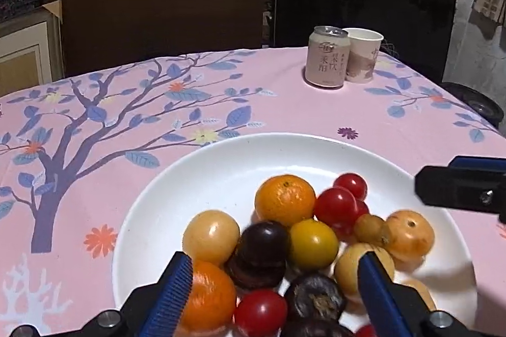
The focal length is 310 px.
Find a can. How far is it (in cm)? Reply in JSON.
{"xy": [328, 47], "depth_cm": 43.4}
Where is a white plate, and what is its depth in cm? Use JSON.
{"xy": [220, 176], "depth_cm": 27.3}
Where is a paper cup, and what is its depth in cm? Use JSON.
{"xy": [365, 43], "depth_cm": 45.3}
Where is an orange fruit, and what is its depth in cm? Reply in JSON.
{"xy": [209, 309], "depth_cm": 16.0}
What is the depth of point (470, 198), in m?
0.11
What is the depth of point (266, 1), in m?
1.18
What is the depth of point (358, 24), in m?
1.23
